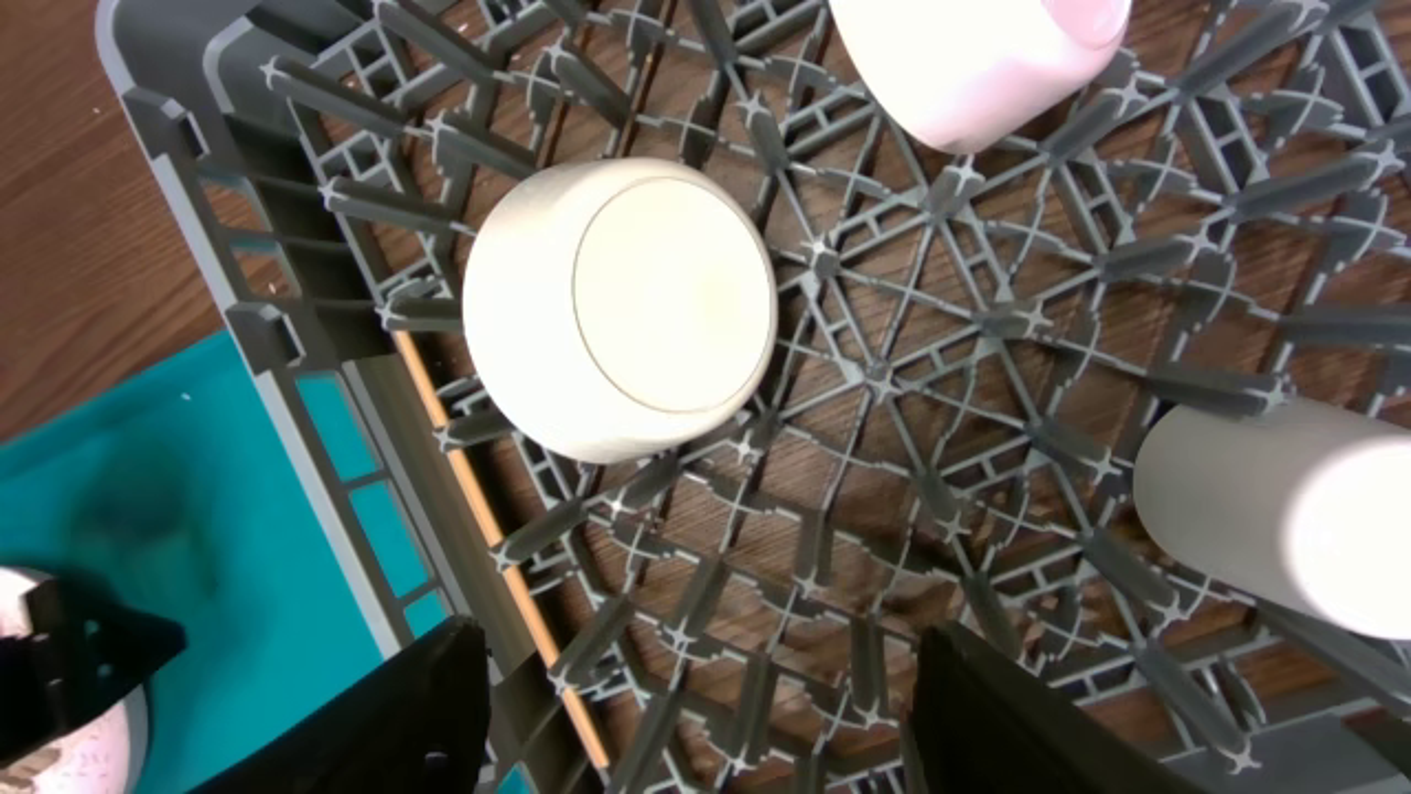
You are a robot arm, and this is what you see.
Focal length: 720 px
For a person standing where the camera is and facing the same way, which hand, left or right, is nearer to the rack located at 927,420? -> right
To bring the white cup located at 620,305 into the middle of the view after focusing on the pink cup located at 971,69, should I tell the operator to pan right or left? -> left
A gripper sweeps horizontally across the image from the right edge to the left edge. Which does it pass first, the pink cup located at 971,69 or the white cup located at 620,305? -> the pink cup
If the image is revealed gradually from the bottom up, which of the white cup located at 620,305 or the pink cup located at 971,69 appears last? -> the pink cup
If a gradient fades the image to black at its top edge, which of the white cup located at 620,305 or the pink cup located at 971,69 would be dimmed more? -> the pink cup
